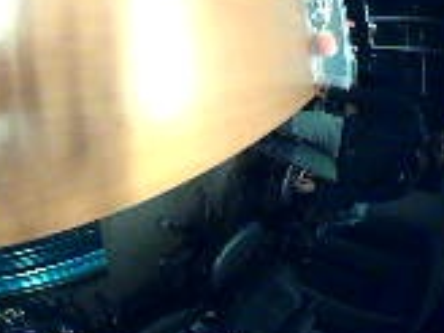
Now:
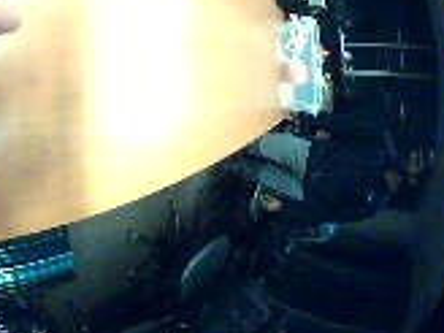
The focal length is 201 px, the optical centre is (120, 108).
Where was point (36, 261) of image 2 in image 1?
[66, 260]
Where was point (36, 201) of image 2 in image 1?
[64, 195]
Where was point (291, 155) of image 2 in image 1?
[323, 133]
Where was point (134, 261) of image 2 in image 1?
[164, 252]
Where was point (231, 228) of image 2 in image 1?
[262, 214]
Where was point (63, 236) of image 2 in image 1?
[94, 233]
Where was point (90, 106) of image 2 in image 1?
[119, 83]
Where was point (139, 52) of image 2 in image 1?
[168, 21]
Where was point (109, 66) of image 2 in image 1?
[137, 36]
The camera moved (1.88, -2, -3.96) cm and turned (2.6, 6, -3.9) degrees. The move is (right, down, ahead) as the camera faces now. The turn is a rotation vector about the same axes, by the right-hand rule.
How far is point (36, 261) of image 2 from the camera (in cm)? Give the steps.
In image 1: (66, 260)
Lens distortion: too large to triangulate
Depth ≈ 30.9 cm
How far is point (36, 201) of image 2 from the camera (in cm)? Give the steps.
In image 1: (64, 195)
Lens distortion: too large to triangulate
Depth ≈ 27.3 cm
